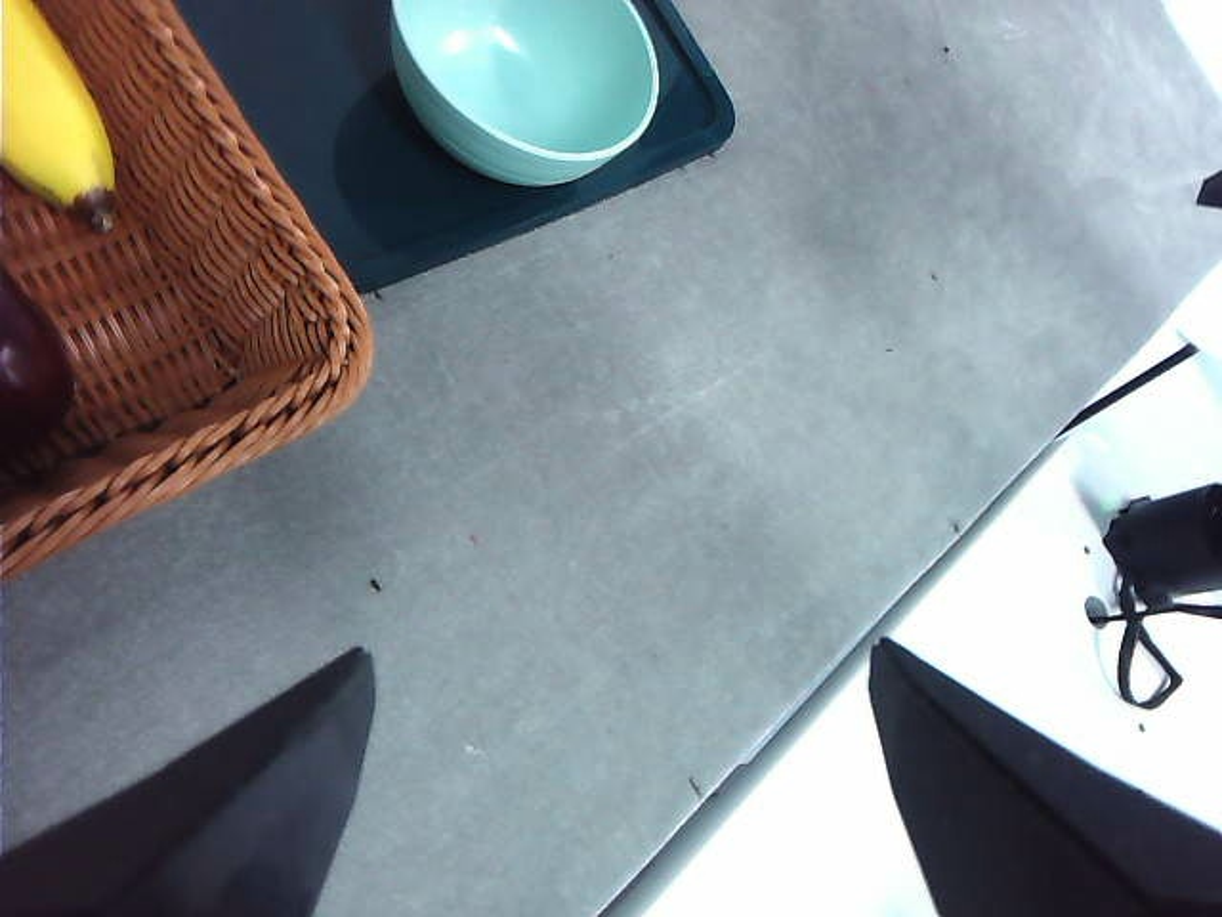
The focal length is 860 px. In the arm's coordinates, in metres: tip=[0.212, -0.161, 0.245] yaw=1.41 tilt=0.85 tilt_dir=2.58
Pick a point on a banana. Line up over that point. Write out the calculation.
Banana: at (52, 132)
Going straight down, the gripper lands at: (374, 769)
Gap right in the picture ≈ -0.131 m
Gap up in the picture ≈ 0.184 m
Picture right, in the arm's axes = (cos(yaw), sin(yaw)) = (cos(1.41), sin(1.41)) = (0.160, 0.987)
Picture up, in the arm's axes = (-sin(yaw), cos(yaw)) = (-0.987, 0.160)
Move = gap right * picture right + gap up * picture up = -0.131 * (0.160, 0.987) + 0.184 * (-0.987, 0.160) = (-0.203, -0.100) m
Target = tip + move = (0.212, -0.161) + (-0.203, -0.100) = (0.009, -0.261) m
Length of the move = sqrt((-0.203)^2 + (-0.100)^2) = 0.226 m
Lined up already (within 0.02 m)? 0.226 >= 0.02, so no
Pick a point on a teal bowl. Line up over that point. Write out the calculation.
Teal bowl: at (537, 90)
Going straight down, the gripper lands at: (374, 769)
Gap right in the picture ≈ 0.041 m
Gap up in the picture ≈ 0.317 m
Picture right, in the arm's axes = (cos(yaw), sin(yaw)) = (cos(1.41), sin(1.41)) = (0.160, 0.987)
Picture up, in the arm's axes = (-sin(yaw), cos(yaw)) = (-0.987, 0.160)
Move = gap right * picture right + gap up * picture up = 0.041 * (0.160, 0.987) + 0.317 * (-0.987, 0.160) = (-0.306, 0.091) m
Target = tip + move = (0.212, -0.161) + (-0.306, 0.091) = (-0.094, -0.070) m
Length of the move = sqrt((-0.306)^2 + 0.091^2) = 0.319 m
Lined up already (within 0.02 m)? 0.319 >= 0.02, so no
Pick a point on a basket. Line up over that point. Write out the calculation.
Basket: at (210, 319)
Going straight down, the gripper lands at: (374, 769)
Gap right in the picture ≈ -0.080 m
Gap up in the picture ≈ 0.154 m
Picture right, in the arm's axes = (cos(yaw), sin(yaw)) = (cos(1.41), sin(1.41)) = (0.160, 0.987)
Picture up, in the arm's axes = (-sin(yaw), cos(yaw)) = (-0.987, 0.160)
Move = gap right * picture right + gap up * picture up = -0.080 * (0.160, 0.987) + 0.154 * (-0.987, 0.160) = (-0.165, -0.054) m
Target = tip + move = (0.212, -0.161) + (-0.165, -0.054) = (0.047, -0.215) m
Length of the move = sqrt((-0.165)^2 + (-0.054)^2) = 0.174 m
Lined up already (within 0.02 m)? 0.174 >= 0.02, so no
